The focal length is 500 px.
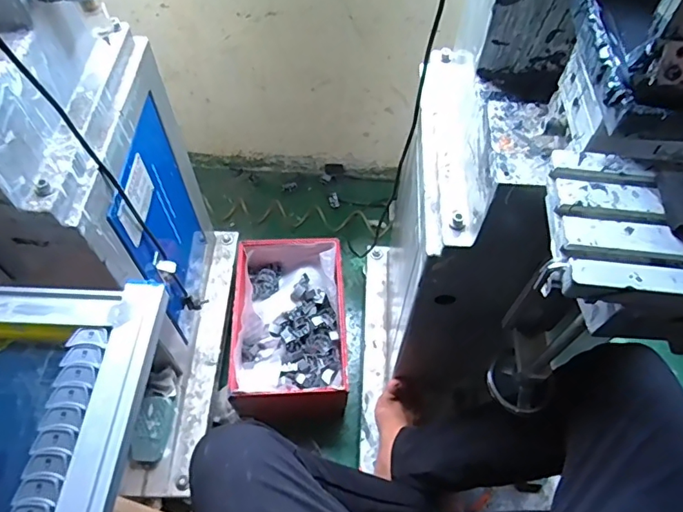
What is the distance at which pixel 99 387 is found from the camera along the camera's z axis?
47.0cm

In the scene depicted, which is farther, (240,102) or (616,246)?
(240,102)

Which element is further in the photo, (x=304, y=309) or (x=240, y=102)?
(x=240, y=102)

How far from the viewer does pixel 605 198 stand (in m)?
0.358

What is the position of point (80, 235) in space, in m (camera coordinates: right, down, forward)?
(-0.310, -0.024, 0.610)

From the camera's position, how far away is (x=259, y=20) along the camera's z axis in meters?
1.100

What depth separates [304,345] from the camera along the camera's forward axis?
114.3cm

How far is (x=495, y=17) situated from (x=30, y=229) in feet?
1.921

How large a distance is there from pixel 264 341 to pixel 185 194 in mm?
360

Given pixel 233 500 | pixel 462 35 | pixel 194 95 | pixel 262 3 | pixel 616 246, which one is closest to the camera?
pixel 616 246

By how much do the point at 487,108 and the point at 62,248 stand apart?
1.772 feet

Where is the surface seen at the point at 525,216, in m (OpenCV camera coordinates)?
(0.189, -0.040, 0.507)

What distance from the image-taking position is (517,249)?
56.6 centimetres

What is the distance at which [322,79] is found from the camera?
123.0 cm

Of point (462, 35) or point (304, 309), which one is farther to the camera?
point (304, 309)

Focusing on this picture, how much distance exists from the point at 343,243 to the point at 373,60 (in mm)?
461

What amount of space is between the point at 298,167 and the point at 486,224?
1.020 meters

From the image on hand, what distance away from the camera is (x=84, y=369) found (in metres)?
0.479

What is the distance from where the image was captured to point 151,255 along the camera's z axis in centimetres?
83.8

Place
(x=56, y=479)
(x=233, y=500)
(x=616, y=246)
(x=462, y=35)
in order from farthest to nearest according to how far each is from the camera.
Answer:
(x=462, y=35)
(x=233, y=500)
(x=56, y=479)
(x=616, y=246)

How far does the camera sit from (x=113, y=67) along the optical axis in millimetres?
727

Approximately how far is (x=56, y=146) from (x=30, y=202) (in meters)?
0.085

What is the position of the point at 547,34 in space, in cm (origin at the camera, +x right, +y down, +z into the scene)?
(22.7, -24.4, 54.3)
